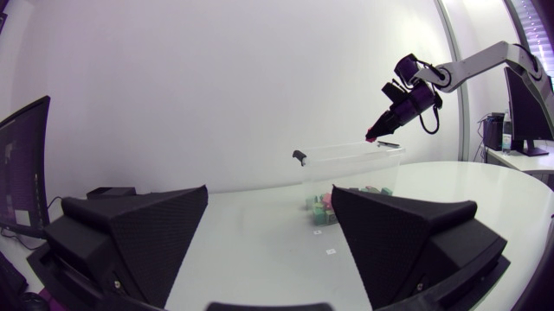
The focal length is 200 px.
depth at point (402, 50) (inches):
31.9
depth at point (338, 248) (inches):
13.6
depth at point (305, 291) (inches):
9.6
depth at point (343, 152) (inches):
23.1
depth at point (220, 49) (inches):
28.5
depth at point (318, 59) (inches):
30.3
